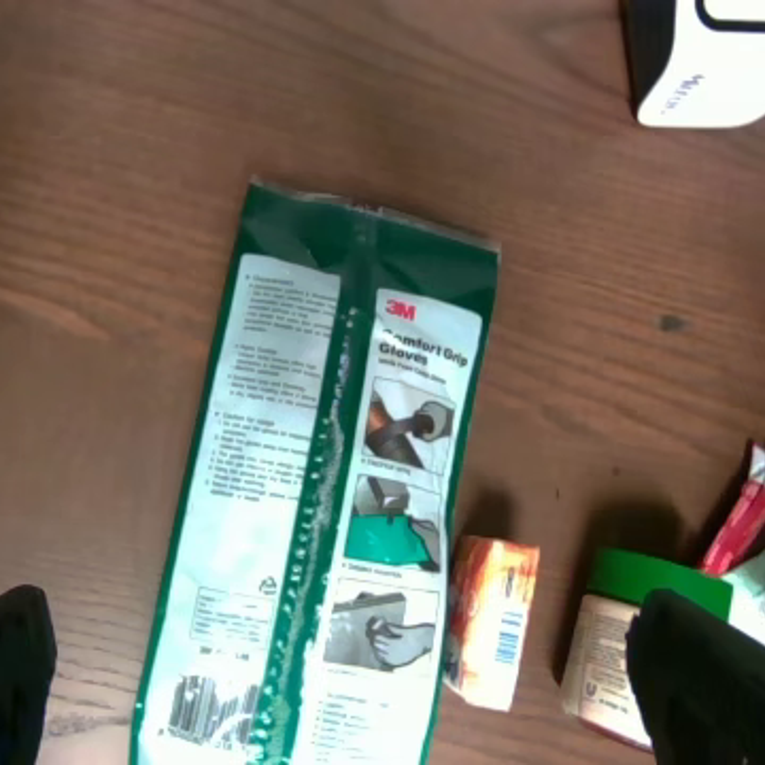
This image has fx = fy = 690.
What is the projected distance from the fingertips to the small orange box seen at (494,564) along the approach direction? ~18.2 centimetres
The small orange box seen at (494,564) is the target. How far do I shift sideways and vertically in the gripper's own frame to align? right 7.4 centimetres / down 14.6 centimetres
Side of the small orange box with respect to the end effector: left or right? right
